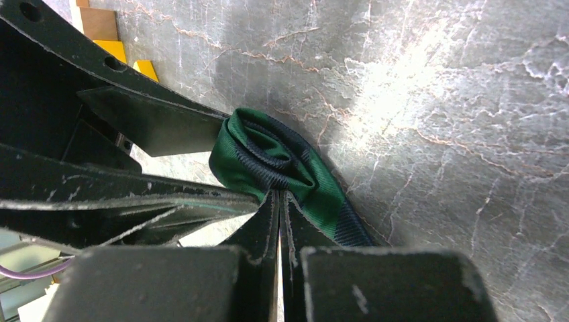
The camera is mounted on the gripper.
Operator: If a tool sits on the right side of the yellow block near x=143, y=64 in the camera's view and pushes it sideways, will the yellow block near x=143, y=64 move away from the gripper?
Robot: yes
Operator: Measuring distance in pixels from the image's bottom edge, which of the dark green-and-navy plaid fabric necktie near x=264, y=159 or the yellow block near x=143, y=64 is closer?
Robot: the dark green-and-navy plaid fabric necktie
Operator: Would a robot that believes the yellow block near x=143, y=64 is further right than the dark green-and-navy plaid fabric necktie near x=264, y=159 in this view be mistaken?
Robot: yes
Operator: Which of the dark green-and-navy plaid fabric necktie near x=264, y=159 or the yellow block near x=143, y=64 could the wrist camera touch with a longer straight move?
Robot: the yellow block
